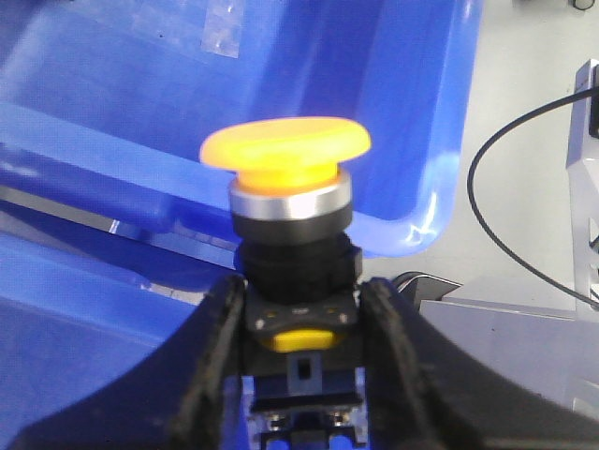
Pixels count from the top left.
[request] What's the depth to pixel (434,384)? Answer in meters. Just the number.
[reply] 0.067
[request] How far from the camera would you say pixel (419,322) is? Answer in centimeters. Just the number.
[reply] 9.4
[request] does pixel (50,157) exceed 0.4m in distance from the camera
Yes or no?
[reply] No.
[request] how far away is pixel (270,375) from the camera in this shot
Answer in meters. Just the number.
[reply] 0.070
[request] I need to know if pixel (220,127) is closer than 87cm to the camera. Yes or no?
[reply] Yes.
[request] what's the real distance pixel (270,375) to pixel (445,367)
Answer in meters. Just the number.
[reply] 0.028
